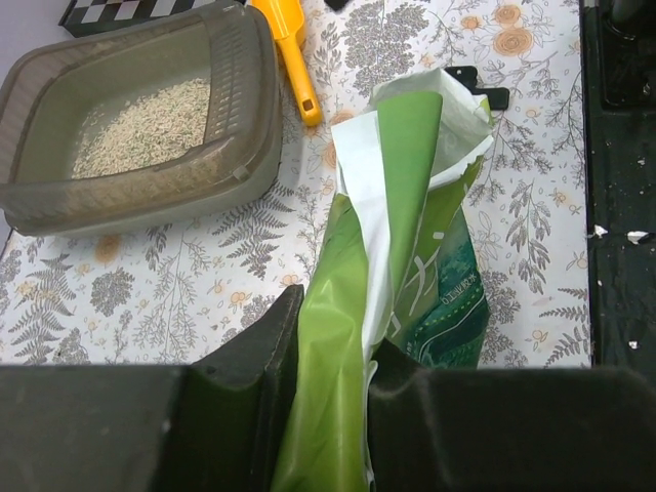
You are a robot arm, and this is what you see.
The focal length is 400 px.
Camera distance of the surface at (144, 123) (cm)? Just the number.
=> 52.3
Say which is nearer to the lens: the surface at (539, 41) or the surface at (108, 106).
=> surface at (539, 41)
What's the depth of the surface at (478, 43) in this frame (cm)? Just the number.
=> 44.6
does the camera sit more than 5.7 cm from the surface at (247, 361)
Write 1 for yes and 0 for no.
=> 1
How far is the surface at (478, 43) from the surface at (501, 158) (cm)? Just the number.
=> 15.2
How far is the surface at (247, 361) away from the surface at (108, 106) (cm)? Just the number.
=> 62.9
